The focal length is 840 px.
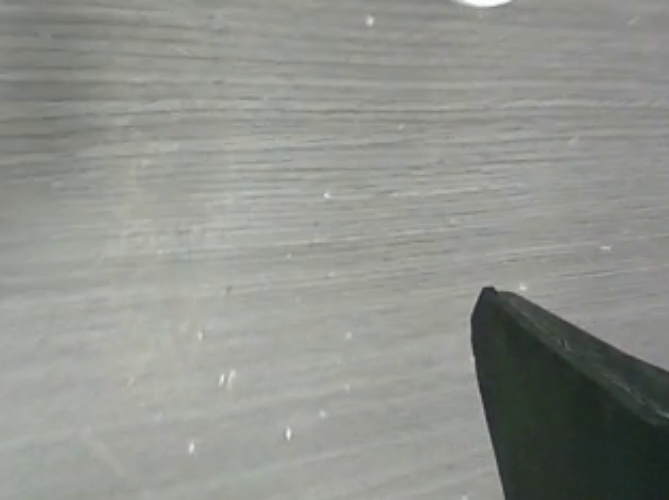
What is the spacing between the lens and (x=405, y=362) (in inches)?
11.46

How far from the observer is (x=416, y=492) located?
31.3cm

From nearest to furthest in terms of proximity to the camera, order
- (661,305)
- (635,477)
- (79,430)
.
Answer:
(635,477) < (79,430) < (661,305)

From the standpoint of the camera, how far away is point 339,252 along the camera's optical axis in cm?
26.1

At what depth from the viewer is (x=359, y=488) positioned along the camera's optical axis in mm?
295

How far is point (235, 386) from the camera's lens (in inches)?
9.97

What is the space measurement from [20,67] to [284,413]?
136mm

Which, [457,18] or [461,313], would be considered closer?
[457,18]

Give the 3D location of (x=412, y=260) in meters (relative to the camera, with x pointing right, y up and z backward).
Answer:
(0.025, -0.003, -0.280)

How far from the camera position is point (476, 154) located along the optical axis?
283mm

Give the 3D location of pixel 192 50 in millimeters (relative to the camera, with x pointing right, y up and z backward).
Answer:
(-37, 53, -215)

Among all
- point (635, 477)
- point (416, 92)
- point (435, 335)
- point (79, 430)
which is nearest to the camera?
point (635, 477)

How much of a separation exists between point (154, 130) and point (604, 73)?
0.174 metres

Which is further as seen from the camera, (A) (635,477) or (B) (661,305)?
(B) (661,305)

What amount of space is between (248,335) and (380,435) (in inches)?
2.80

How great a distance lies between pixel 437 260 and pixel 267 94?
0.294ft

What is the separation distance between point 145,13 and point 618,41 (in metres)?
0.181

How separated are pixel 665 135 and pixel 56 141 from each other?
241mm

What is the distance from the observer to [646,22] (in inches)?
12.33

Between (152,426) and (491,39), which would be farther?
(491,39)

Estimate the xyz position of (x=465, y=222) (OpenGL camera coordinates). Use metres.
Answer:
(0.043, 0.010, -0.289)

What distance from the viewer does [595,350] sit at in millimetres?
116

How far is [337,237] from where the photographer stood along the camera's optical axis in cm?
25.9
